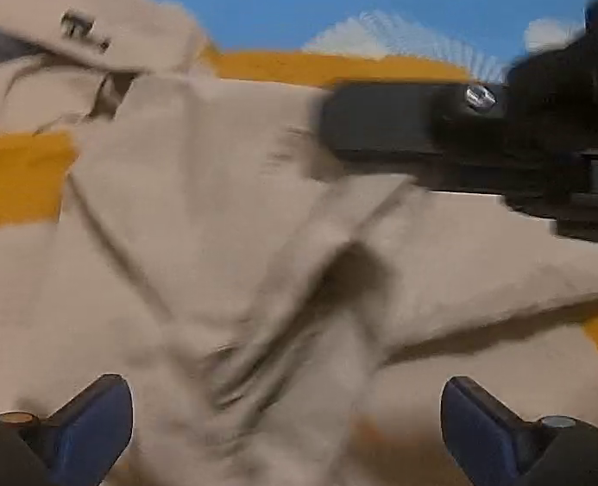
Question: How far is the spot at pixel <577, 152> from me, looking through this camera?
(1) 82.5 centimetres
(2) 21.6 centimetres
(3) 42.2 centimetres
(4) 11.1 centimetres
Answer: 4

Question: Estimate depth: the spot at pixel <506, 380>.
(1) 18.4 centimetres
(2) 10.3 centimetres
(3) 58.4 centimetres
(4) 32.8 centimetres
Answer: 4

Question: Where along the depth axis is the spot at pixel <419, 461>, counting from the camera?
(1) 28.1 centimetres
(2) 100.3 centimetres
(3) 53.1 centimetres
(4) 189.7 centimetres
Answer: 1

Question: Find the distance between the spot at pixel <412, 476> and the camera.
(1) 8.9 centimetres
(2) 27.5 centimetres
(3) 15.6 centimetres
Answer: 2

